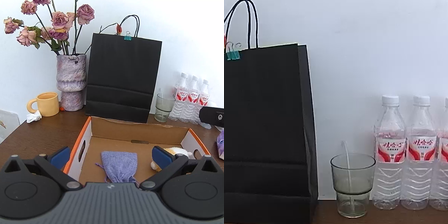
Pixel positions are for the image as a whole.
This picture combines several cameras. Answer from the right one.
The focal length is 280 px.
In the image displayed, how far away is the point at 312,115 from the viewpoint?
21.22 inches

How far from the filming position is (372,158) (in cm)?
54.9

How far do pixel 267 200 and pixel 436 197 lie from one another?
1.129ft

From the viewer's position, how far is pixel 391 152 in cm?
51.9

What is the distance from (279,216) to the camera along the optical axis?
488 mm

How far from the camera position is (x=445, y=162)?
0.51 metres

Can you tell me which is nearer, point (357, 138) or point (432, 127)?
point (432, 127)

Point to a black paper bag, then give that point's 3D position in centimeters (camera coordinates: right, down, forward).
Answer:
(245,138), at (-15.8, 4.5, 47.2)

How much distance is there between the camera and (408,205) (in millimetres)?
549

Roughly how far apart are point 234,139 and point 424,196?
390 mm

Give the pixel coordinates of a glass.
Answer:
(352, 185)

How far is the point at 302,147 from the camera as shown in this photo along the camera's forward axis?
1.506ft

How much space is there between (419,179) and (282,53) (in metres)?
0.35

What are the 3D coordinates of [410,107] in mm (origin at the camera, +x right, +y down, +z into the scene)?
(149, -14, 550)

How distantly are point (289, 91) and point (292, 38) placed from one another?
0.15 m

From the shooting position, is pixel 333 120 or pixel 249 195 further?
pixel 333 120

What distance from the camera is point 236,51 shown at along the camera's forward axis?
0.46 meters

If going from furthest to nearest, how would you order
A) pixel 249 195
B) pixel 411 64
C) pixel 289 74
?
pixel 411 64 > pixel 249 195 > pixel 289 74

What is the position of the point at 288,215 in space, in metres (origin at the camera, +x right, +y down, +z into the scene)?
(-0.086, 0.190, 0.487)
